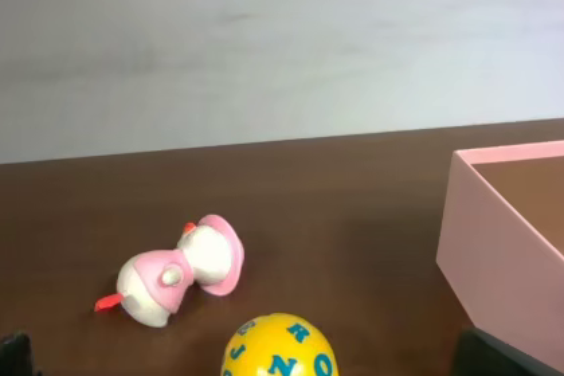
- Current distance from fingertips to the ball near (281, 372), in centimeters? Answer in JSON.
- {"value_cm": 14.7}
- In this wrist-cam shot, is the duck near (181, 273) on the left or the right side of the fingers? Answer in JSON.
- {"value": "left"}
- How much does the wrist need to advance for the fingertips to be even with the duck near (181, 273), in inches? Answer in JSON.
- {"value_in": 7.8}
